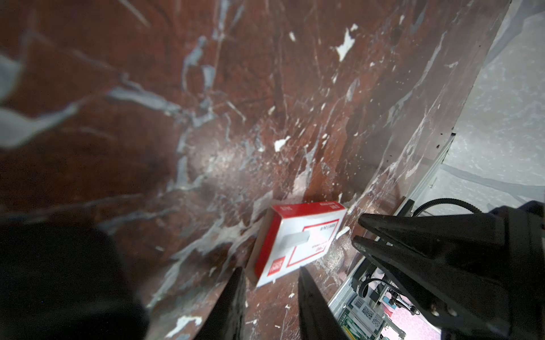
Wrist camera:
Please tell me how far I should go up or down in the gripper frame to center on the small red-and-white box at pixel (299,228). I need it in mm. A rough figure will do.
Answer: up by 16 mm
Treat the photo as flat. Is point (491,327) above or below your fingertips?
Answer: below
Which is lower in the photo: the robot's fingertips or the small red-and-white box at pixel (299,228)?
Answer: the robot's fingertips
